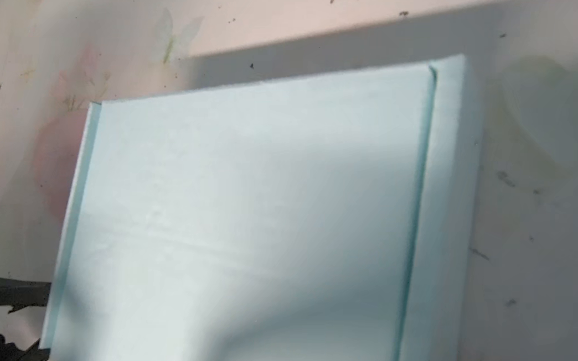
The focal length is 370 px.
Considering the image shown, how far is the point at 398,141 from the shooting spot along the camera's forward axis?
9.2 cm

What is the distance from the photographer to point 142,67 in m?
0.244

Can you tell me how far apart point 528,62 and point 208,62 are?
5.89 inches

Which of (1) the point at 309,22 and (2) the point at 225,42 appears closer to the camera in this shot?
(1) the point at 309,22

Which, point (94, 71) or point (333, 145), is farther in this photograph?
point (94, 71)

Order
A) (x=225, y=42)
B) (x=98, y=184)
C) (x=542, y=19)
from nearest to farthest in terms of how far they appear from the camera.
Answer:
(x=542, y=19) → (x=98, y=184) → (x=225, y=42)

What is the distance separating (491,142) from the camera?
11.4 cm

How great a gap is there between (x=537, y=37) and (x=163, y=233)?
0.135m

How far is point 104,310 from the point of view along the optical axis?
0.142m

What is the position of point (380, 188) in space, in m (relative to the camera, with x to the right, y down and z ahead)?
(0.023, 0.002, 0.092)

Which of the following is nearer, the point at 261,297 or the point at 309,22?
the point at 261,297

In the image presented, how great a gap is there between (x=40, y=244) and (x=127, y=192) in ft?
0.552

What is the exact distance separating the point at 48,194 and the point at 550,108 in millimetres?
302

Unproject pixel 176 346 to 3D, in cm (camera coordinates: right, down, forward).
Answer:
(-3.5, 5.0, 11.8)

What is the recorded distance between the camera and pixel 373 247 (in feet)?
0.295

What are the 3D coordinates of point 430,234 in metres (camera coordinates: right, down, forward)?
(0.032, 0.012, 0.083)

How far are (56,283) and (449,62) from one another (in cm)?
16.7

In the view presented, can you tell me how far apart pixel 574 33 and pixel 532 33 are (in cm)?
1.1

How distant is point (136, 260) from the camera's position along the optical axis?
0.454ft

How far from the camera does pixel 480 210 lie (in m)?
0.112

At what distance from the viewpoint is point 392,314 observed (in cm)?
8.3

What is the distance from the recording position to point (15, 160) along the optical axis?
326mm

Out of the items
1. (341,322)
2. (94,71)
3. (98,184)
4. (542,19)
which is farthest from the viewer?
(94,71)
